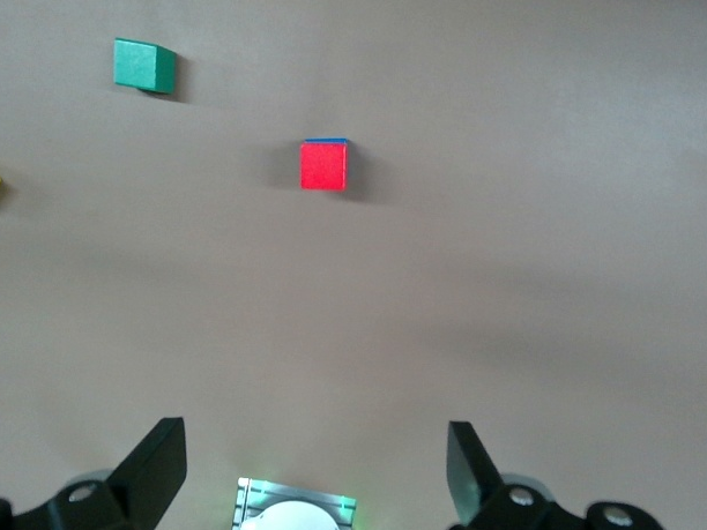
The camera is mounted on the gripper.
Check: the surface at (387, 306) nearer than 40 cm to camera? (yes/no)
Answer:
no
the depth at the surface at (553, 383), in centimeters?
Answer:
65.4 cm
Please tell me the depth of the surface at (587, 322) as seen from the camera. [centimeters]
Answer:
62.7 cm
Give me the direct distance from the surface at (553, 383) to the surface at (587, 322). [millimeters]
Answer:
103 mm
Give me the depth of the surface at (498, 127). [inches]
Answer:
22.0 in
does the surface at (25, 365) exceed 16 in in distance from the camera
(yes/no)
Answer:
yes
